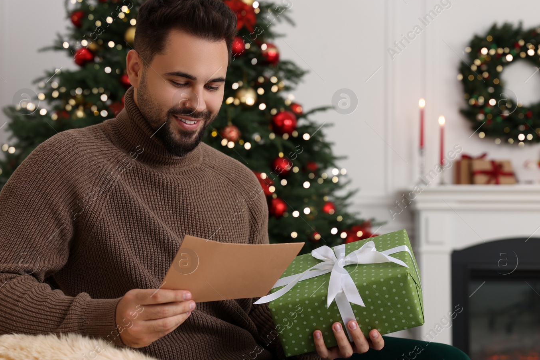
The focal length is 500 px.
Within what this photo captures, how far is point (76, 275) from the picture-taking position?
1.09 meters

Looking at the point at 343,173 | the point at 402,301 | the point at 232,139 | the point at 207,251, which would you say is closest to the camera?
the point at 207,251

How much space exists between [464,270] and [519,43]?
1.37 m

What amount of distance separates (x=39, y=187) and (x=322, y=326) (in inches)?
25.5

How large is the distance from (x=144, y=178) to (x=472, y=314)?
250 centimetres

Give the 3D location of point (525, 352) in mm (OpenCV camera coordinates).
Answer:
(1502, 1012, 2972)

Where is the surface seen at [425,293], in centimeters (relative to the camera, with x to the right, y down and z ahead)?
(89, 65, 288)

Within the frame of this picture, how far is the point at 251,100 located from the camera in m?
2.18

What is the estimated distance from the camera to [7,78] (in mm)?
3028

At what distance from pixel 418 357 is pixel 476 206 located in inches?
73.2

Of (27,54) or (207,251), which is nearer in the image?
(207,251)

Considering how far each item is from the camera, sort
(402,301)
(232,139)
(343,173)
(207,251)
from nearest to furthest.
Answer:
1. (207,251)
2. (402,301)
3. (232,139)
4. (343,173)

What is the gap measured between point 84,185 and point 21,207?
130mm

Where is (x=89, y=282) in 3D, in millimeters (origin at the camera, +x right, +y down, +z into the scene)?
(-390, 221, 1084)

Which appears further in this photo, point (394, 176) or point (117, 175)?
point (394, 176)

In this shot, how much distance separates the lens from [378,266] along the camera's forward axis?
3.55 feet

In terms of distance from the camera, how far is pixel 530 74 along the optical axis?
304 centimetres

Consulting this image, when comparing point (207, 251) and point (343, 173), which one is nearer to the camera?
point (207, 251)

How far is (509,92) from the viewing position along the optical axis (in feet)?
9.93

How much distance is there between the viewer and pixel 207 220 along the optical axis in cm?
121

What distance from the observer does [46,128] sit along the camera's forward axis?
2130 mm

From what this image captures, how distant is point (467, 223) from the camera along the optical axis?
2895 mm

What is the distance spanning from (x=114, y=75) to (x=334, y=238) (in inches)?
47.5
